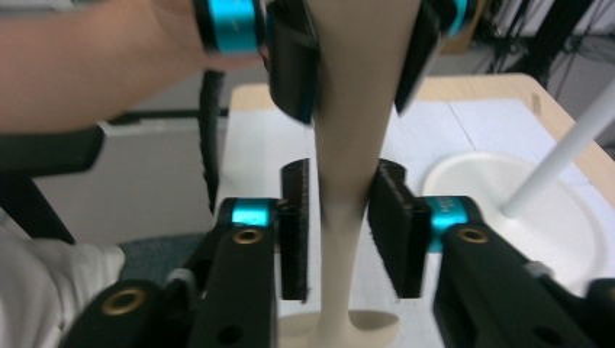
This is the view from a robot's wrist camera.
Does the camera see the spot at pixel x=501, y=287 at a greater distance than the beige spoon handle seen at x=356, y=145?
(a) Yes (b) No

b

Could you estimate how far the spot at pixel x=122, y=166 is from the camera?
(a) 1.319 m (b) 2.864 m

a

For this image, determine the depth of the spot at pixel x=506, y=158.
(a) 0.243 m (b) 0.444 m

b

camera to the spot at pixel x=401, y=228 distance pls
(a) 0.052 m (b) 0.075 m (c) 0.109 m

b

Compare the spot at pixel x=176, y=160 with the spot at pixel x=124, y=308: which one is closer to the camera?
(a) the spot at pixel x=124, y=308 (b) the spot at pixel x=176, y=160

a

